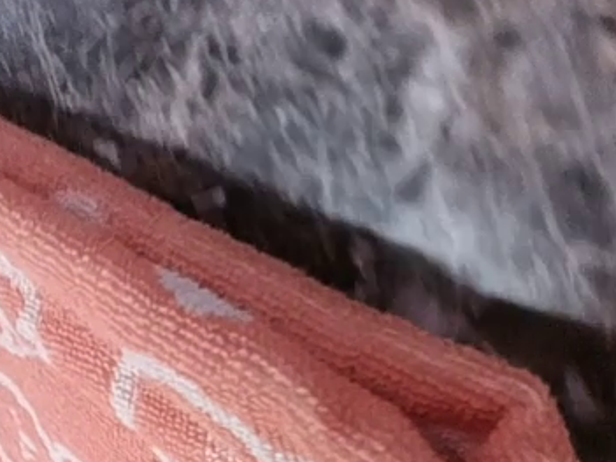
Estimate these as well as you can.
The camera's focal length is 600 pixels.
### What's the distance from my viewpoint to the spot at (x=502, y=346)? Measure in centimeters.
Depth: 7.3 centimeters.

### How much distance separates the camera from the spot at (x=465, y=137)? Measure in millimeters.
Somewhere near 69 millimeters.

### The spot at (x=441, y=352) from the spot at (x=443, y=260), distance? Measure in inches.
It's about 0.5 inches.

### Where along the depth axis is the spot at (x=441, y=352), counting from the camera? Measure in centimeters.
The spot at (x=441, y=352) sits about 7.4 centimeters away.

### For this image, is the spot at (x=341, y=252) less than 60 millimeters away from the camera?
Nope.

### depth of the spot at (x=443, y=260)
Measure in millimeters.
Roughly 75 millimeters.

